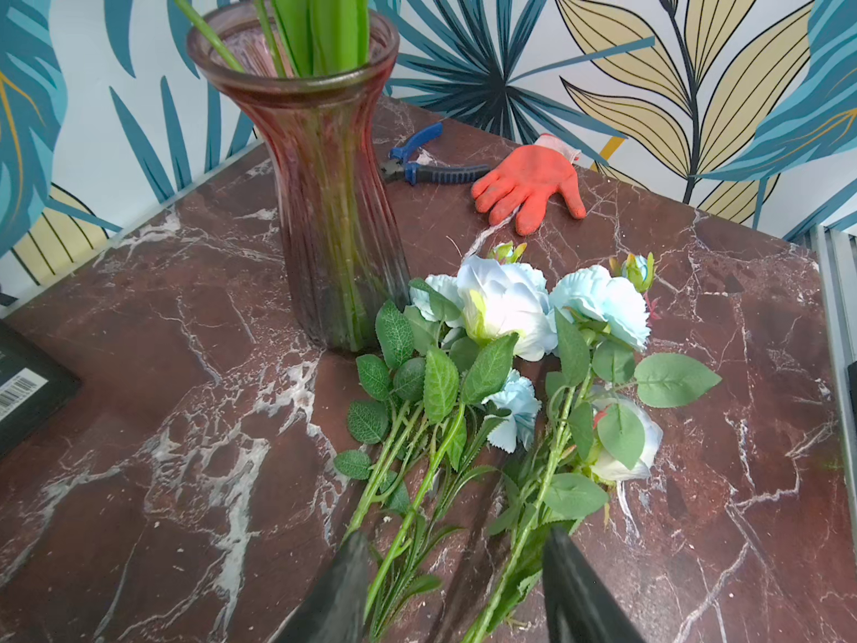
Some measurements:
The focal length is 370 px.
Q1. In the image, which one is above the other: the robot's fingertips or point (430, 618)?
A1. The robot's fingertips

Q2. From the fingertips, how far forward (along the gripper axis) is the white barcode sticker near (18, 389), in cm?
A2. About 15.0 cm

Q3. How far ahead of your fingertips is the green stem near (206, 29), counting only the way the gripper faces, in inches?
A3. About 6.0 in

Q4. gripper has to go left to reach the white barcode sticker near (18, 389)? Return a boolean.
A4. True

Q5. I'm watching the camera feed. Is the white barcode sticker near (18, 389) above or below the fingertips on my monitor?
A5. Above

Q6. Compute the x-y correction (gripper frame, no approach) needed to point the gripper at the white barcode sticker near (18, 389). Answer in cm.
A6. Left by 30.1 cm and down by 6.1 cm

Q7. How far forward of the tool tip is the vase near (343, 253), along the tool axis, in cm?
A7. About 18.6 cm

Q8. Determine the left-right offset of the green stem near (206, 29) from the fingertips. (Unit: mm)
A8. Left by 115 mm

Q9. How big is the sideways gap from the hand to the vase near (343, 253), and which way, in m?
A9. Left by 0.076 m

